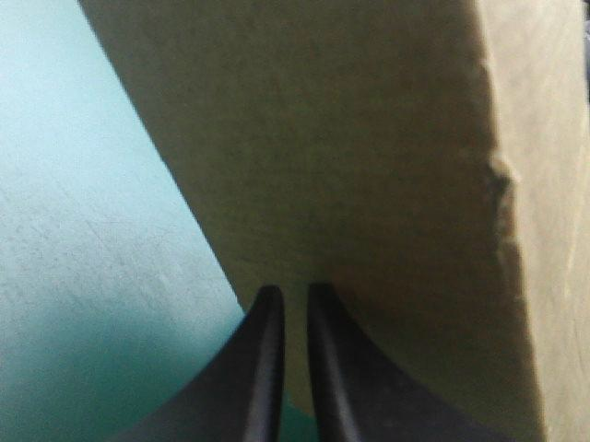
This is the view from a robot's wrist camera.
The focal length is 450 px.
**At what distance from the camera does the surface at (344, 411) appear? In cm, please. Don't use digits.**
six centimetres

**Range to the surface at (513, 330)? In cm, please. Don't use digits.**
nine centimetres

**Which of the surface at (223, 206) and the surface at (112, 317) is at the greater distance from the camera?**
the surface at (112, 317)

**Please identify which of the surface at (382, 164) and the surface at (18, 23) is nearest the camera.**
the surface at (382, 164)

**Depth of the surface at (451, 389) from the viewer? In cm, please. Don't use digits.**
eleven centimetres

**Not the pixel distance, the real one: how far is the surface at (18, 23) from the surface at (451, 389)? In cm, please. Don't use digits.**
fifty-six centimetres

